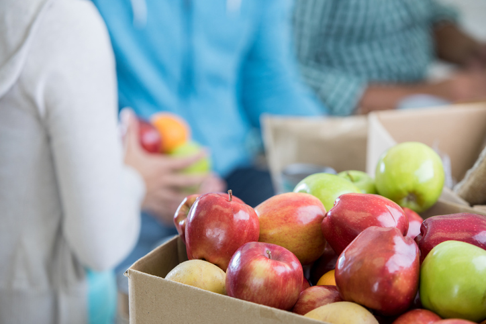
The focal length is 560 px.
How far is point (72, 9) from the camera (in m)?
0.74
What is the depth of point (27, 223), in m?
0.79
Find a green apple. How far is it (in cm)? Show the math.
Position in the image: (410, 176)
Endpoints: (382, 155), (439, 196)
Span in the image = √((439 - 382)² + (196 - 155)²) = 70 px
Physical span ≈ 7.8 cm
Distance from the camera = focal length · physical span / span in the image = 560 · 7.8 / 70 = 62.4 cm
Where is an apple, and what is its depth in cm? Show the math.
Position in the image: (360, 218)
Endpoints: (321, 227), (401, 207)
Span in the image = √((401 - 321)² + (227 - 207)²) = 82 px
Physical span ≈ 7.3 cm
Distance from the camera = focal length · physical span / span in the image = 560 · 7.3 / 82 = 49.9 cm
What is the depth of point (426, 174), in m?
0.62
